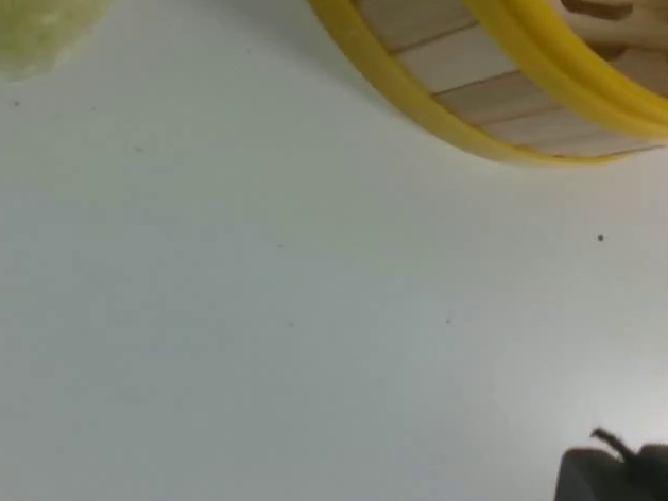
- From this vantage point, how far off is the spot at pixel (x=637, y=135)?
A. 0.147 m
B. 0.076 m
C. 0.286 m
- C.
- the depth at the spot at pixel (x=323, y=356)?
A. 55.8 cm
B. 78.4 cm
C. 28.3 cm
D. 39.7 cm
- C.
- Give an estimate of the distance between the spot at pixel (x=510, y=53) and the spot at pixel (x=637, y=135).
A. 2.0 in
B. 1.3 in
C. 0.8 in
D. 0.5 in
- A.
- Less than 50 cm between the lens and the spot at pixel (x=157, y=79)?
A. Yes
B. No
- A.
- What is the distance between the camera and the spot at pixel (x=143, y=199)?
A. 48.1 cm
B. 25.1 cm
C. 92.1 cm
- B.
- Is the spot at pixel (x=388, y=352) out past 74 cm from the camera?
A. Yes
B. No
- B.
